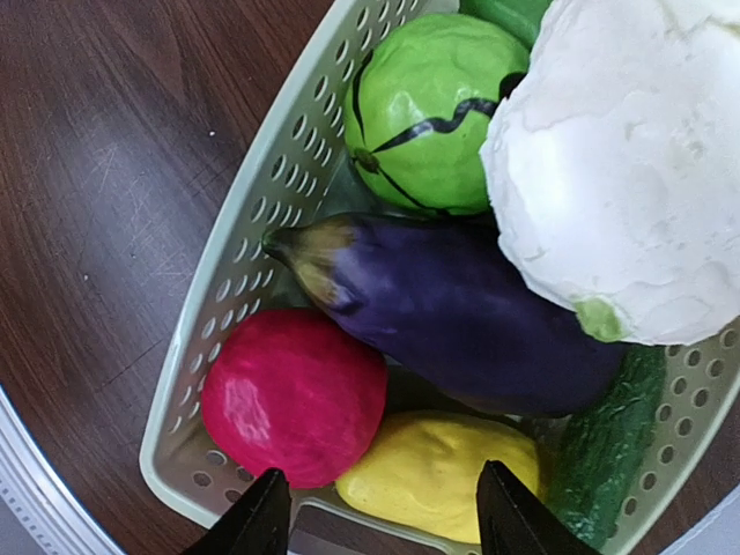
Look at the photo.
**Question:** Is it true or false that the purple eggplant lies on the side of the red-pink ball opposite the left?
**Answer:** True

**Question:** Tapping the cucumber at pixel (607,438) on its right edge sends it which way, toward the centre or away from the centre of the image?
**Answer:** Toward the centre

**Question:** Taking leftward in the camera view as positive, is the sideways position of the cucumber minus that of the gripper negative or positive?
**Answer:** Negative

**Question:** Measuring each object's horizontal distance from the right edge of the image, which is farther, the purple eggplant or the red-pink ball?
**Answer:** The red-pink ball

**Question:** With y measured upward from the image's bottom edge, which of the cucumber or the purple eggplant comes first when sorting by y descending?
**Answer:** The purple eggplant

